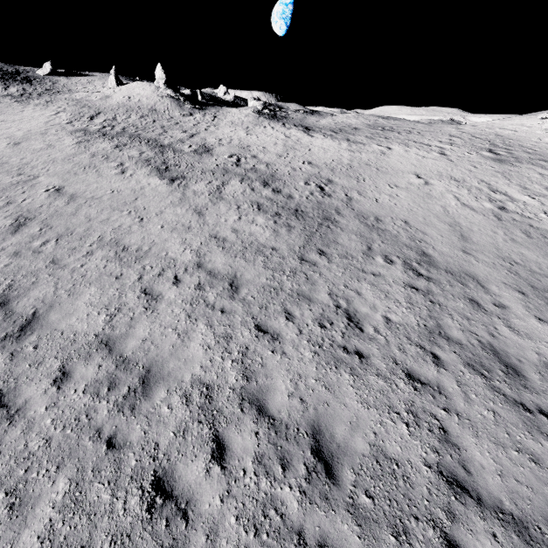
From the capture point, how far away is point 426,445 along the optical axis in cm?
554

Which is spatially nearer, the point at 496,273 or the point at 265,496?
the point at 265,496

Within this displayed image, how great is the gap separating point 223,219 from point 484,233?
43.1ft

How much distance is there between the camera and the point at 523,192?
61.1 ft

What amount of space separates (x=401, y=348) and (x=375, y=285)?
9.43ft

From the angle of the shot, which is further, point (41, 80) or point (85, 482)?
point (41, 80)

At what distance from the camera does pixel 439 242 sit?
13.0 metres

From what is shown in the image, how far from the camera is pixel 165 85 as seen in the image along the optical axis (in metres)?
42.7

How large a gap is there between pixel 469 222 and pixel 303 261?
10.5 metres

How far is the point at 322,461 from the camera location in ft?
17.1

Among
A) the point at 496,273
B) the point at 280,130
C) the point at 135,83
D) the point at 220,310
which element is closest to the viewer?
the point at 220,310

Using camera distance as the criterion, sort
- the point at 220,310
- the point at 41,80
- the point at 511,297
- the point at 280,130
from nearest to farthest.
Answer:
1. the point at 220,310
2. the point at 511,297
3. the point at 280,130
4. the point at 41,80

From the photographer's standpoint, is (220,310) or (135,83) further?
(135,83)

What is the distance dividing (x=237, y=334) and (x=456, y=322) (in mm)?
6769

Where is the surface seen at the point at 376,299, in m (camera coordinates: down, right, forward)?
(0.85, 3.46, 9.43)

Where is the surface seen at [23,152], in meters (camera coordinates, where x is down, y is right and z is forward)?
(-9.03, -18.62, 20.92)

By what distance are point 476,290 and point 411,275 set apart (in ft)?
7.49

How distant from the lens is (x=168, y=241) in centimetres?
1182

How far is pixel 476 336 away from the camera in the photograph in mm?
8226

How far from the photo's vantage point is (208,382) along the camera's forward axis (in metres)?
6.51

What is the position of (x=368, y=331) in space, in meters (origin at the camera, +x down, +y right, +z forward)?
(1.68, 2.76, 8.15)

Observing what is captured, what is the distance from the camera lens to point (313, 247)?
1196 centimetres

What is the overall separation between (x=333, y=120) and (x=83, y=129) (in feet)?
108
